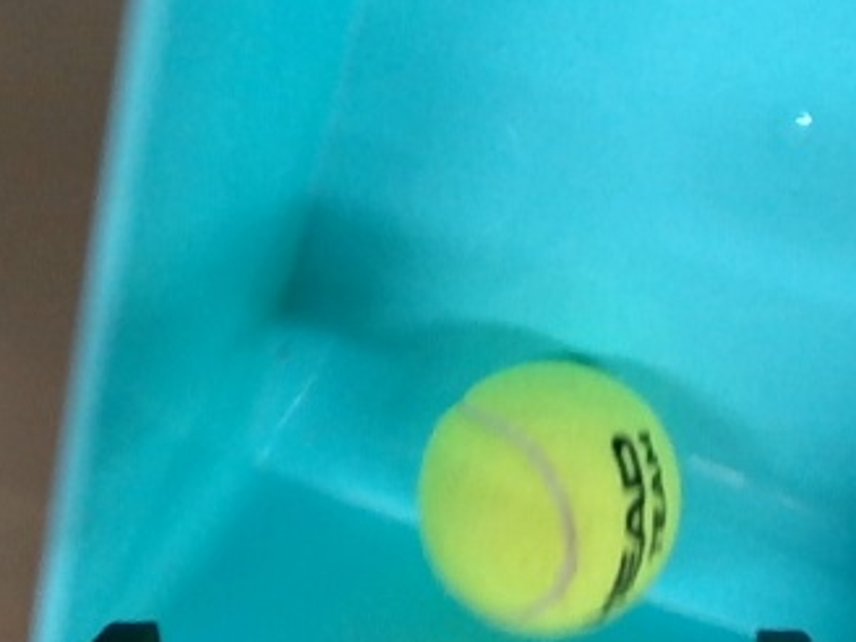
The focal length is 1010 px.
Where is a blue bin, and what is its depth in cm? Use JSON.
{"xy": [836, 45], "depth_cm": 23.5}
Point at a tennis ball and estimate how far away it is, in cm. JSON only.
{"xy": [546, 489], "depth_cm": 23.1}
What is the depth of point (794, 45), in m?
0.236
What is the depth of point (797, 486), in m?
0.287
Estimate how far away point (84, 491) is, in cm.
19.0
